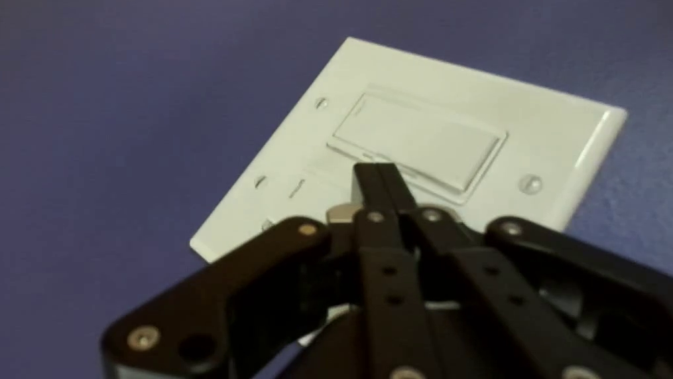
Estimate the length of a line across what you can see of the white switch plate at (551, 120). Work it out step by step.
Real span ≈ 14.2 cm
Opposite edges: (259, 151), (626, 118)
Span in pixels = sqrt((626 - 259)^2 + (151 - 118)^2) = 368 px
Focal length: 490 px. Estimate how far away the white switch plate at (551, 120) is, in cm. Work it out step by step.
Depth = focal length * real span / span in pixels = 490 * 14.2 / 368 = 18.9 cm
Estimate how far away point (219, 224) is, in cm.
21.7
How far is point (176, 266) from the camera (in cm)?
21.4
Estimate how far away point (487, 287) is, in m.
0.09
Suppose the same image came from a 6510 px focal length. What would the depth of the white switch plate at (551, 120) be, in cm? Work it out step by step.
Depth = focal length * real span / span in pixels = 6510 * 14.2 / 368 = 251.2 cm
